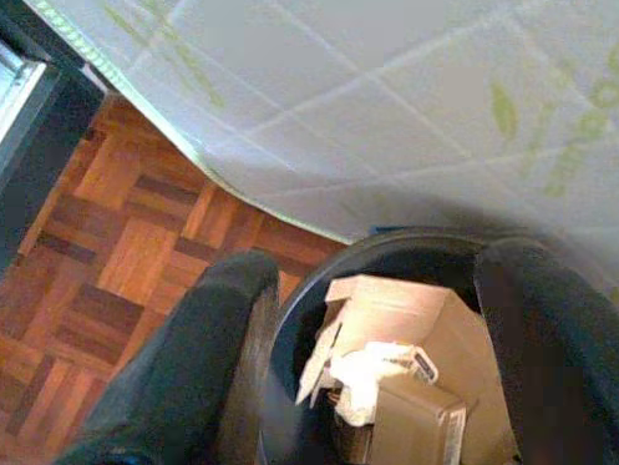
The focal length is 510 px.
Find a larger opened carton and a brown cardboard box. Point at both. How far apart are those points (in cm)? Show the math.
Larger opened carton: at (396, 316), depth ~ 49.3 cm
Brown cardboard box: at (416, 448), depth ~ 48.2 cm
Gap across the image ~ 12.6 cm
Depth gap = 49.3 - 48.2 = 1.1 cm
Total distance = sqrt(gap across the image**2 + depth gap**2) = sqrt(12.6**2 + 1.1**2) = 12.6 cm
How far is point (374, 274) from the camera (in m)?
0.48
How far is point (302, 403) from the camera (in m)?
0.48
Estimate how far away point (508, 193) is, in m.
0.37
